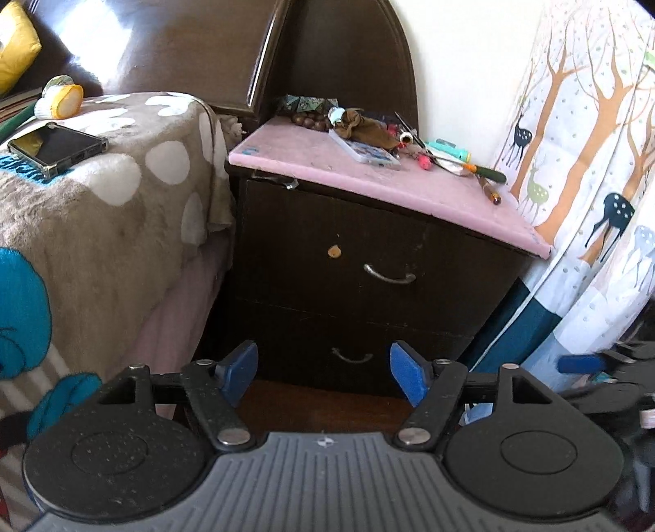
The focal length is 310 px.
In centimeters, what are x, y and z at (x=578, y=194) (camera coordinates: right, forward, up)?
(39.3, 34.2, 12.2)

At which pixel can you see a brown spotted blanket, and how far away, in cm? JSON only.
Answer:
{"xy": [102, 197], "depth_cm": 20.2}

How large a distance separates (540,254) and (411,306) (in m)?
0.223

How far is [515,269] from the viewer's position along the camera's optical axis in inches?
16.19

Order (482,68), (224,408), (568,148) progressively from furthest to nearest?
(482,68) > (568,148) > (224,408)

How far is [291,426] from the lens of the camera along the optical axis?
563mm

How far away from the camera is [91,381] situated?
0.173 meters

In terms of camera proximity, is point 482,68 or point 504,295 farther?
point 482,68

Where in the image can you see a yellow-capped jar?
[62, 98]

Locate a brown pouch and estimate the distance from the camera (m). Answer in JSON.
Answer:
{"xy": [362, 128], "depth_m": 0.438}

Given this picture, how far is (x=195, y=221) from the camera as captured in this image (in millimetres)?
375

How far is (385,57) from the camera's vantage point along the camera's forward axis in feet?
1.716

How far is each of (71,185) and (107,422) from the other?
0.732 ft

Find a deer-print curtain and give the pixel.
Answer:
(586, 164)

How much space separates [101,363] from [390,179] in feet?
1.220

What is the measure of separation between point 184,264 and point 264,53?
1.185 feet

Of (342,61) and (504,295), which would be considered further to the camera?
(342,61)

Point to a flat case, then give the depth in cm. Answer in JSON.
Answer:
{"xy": [364, 152], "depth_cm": 41.5}

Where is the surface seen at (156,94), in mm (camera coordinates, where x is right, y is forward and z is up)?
(-285, 398, 303)

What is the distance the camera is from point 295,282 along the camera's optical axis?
1.442 ft

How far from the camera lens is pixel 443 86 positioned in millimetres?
574

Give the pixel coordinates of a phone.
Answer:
(57, 145)

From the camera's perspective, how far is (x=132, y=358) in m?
0.247
